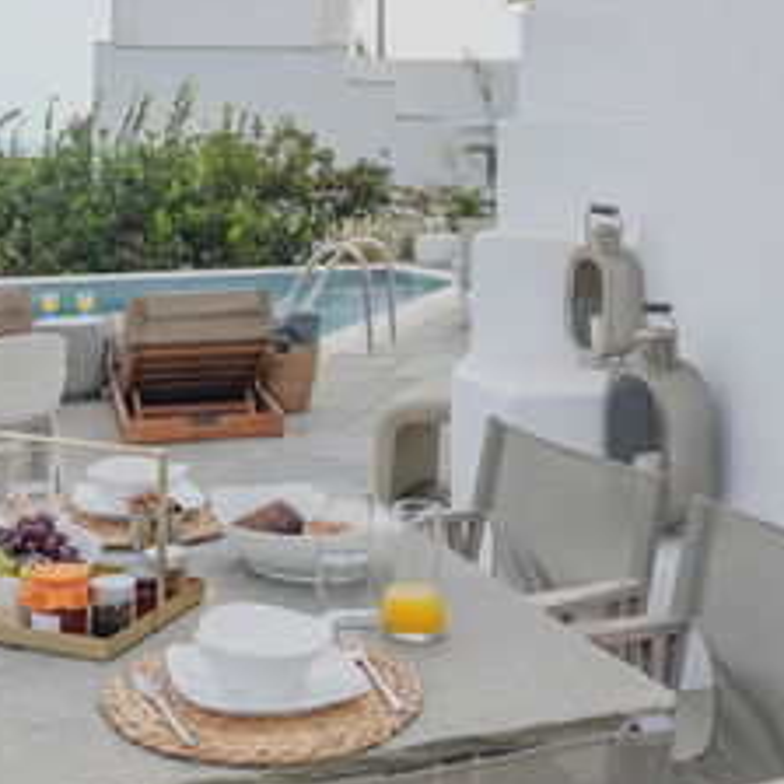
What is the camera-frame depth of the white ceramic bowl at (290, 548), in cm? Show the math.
Edges: (216, 517), (372, 517)
Actual size across the view ≈ 25.4 cm
Size in pixels = 372 − 216 = 156 px
Focal length ≈ 1680 px
Distance from the camera = focal length × actual size / size in pixels = 1680 × 25.4 / 156 = 273.5 cm
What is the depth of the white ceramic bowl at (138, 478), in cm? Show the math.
Edges: (86, 477), (186, 477)
Actual size across the view ≈ 18.5 cm
Size in pixels = 186 − 86 = 100 px
Distance from the camera = focal length × actual size / size in pixels = 1680 × 18.5 / 100 = 310.8 cm
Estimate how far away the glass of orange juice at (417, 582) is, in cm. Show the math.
Edges: (423, 507), (424, 643)
Actual size across the view ≈ 22.3 cm
Size in pixels = √((424 − 423)² + (643 − 507)²) = 136 px
Distance from the camera = focal length × actual size / size in pixels = 1680 × 22.3 / 136 = 275.5 cm
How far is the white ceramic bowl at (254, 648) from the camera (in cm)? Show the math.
Edges: (193, 643), (331, 643)
Actual size across the view ≈ 17.5 cm
Size in pixels = 331 − 193 = 138 px
Distance from the camera = focal length × actual size / size in pixels = 1680 × 17.5 / 138 = 213.0 cm
